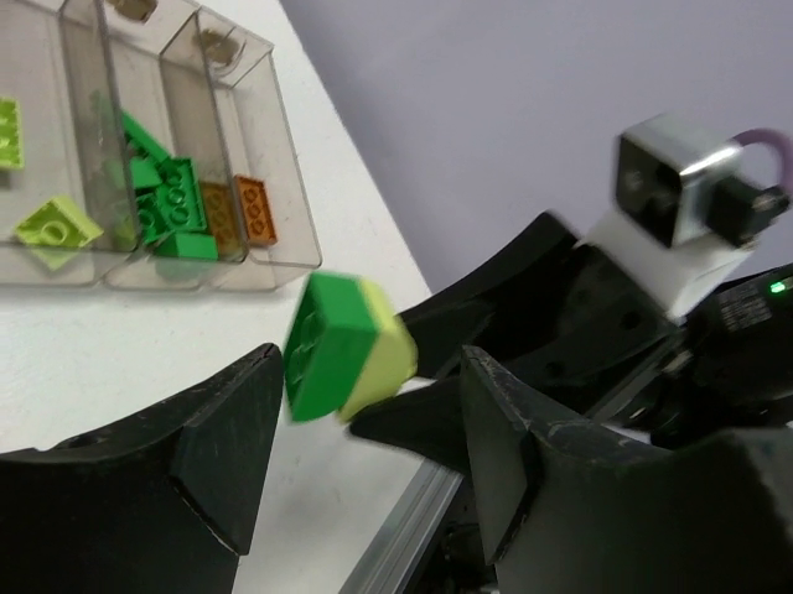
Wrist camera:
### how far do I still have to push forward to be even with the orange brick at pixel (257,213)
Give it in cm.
26.6 cm

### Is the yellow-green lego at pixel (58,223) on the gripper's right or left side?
Left

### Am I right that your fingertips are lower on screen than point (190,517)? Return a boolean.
False

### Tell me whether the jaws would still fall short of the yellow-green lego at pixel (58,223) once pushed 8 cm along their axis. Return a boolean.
True

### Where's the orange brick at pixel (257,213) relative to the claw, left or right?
Left

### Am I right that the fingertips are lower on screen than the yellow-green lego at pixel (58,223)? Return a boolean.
True

